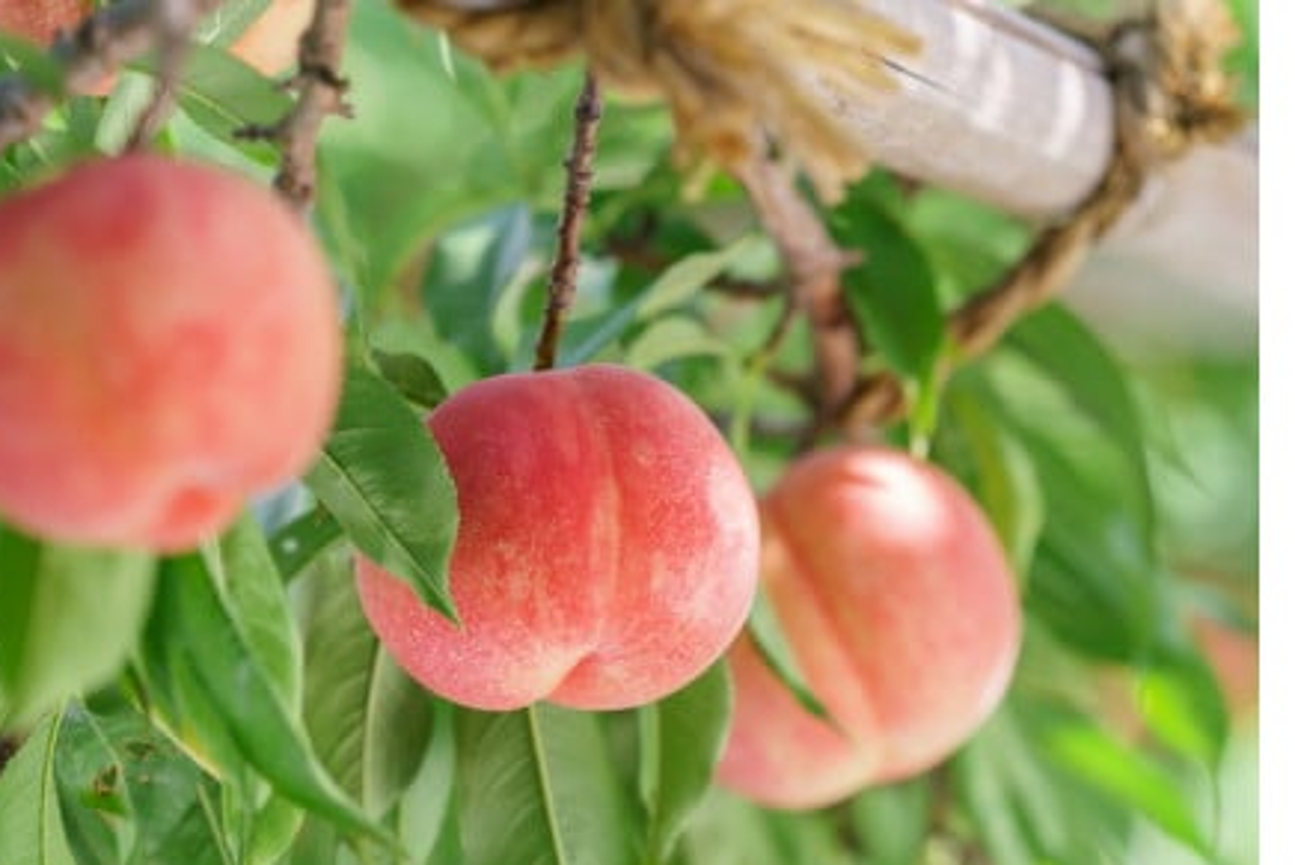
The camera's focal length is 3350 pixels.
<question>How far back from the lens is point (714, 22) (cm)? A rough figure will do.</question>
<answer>71 cm</answer>
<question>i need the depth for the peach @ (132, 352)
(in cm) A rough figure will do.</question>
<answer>60 cm</answer>
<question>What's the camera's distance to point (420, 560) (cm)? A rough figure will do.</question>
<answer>76 cm</answer>
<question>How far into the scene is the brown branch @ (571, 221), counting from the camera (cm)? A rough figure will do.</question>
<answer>83 cm</answer>
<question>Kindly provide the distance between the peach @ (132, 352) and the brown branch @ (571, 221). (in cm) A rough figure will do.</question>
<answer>25 cm</answer>
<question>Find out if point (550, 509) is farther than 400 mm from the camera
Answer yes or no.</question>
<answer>yes</answer>
